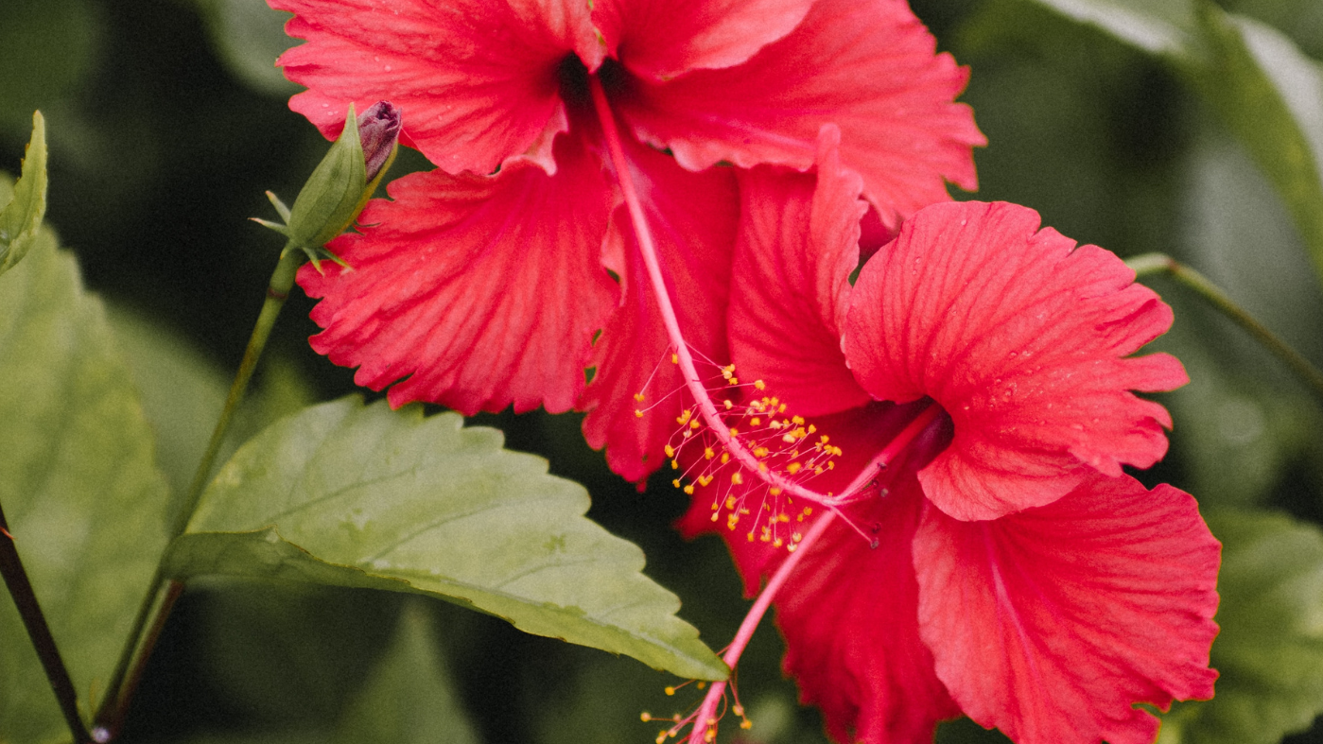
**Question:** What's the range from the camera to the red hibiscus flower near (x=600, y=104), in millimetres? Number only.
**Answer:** 285

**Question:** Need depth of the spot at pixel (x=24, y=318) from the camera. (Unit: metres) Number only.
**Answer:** 0.290

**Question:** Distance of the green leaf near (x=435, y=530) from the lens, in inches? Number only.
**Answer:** 9.9

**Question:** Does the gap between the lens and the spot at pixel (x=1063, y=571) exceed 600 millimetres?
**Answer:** no

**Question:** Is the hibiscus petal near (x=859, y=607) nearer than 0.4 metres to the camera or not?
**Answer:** yes

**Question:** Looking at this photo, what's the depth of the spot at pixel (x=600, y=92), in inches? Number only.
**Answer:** 11.2

